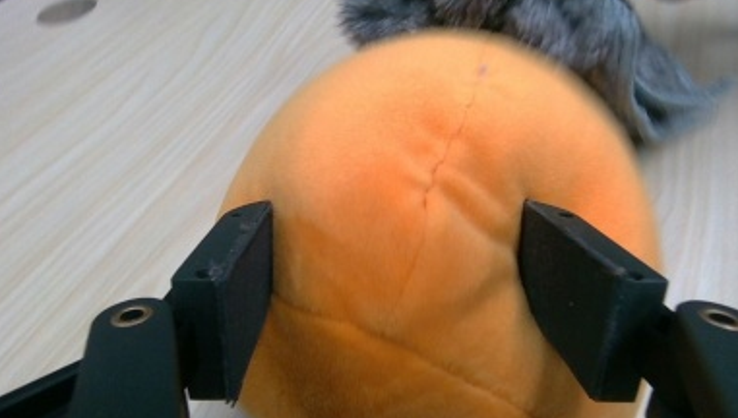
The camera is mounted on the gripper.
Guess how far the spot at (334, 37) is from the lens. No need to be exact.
about 29 centimetres
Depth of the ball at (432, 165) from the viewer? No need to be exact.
about 10 centimetres
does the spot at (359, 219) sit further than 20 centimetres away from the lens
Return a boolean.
false
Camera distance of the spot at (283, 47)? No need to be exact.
about 29 centimetres
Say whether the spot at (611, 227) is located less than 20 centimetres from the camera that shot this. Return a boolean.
true
